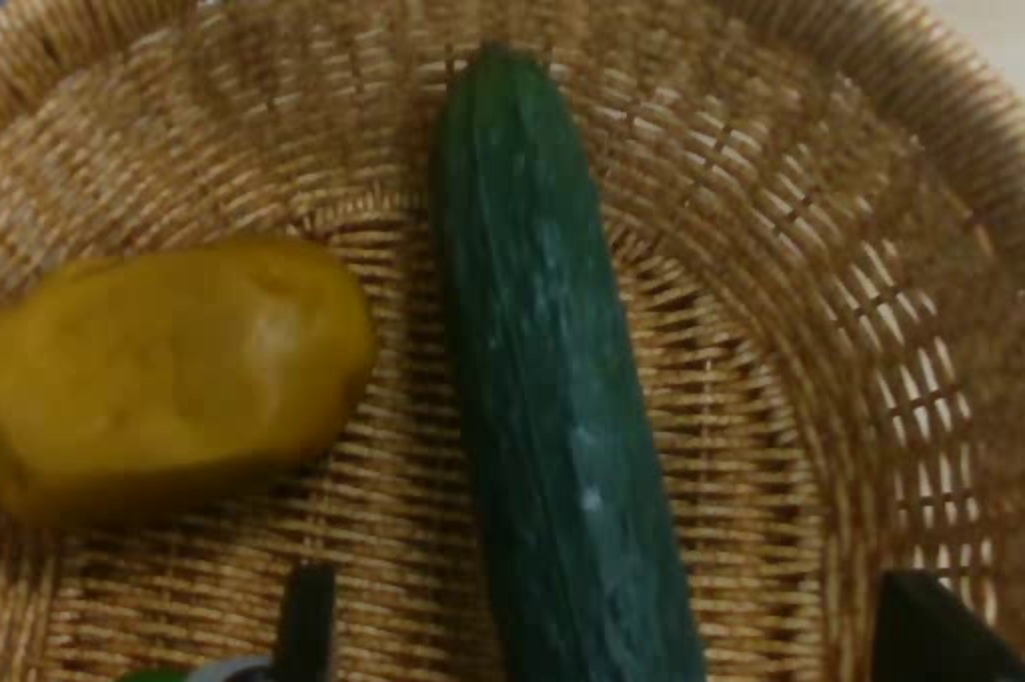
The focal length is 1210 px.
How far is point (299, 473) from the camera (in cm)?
28.4
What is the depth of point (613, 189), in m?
0.277
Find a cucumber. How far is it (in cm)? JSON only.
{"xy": [557, 407], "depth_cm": 23.3}
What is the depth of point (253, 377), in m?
0.243
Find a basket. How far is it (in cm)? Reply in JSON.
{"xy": [757, 147], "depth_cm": 25.6}
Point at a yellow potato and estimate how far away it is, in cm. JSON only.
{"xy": [169, 373], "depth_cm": 24.6}
